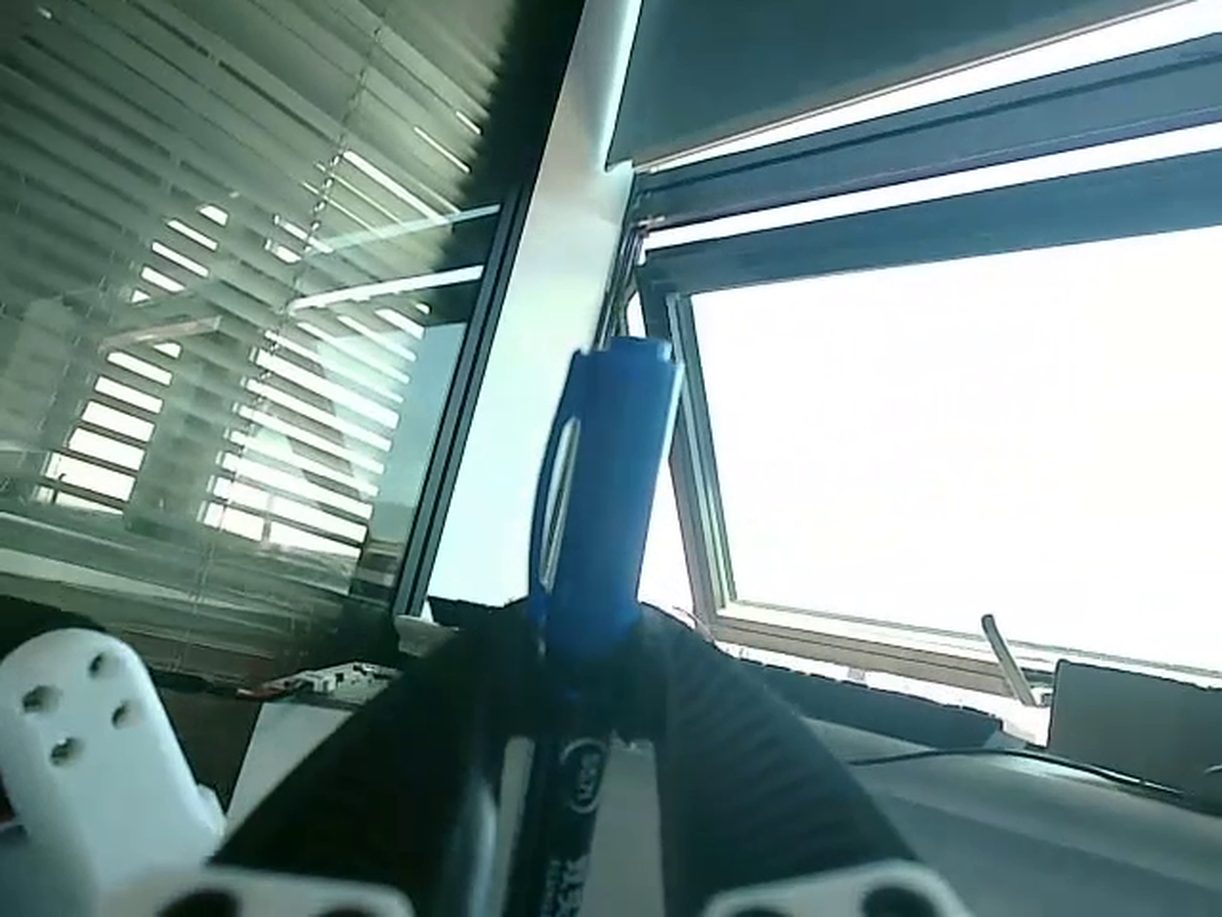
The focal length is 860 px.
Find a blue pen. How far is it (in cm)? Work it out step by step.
Position in the image: (587, 497)
Opposite edges: (530, 618), (630, 636)
Span in pixels = sqrt((630 - 530)^2 + (636 - 618)^2) = 102 px
True span ≈ 1.5 cm
Depth = focal length * true span / span in pixels = 860 * 1.5 / 102 = 12.6 cm
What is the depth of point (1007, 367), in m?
0.689
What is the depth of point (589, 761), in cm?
12.2
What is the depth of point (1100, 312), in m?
0.640
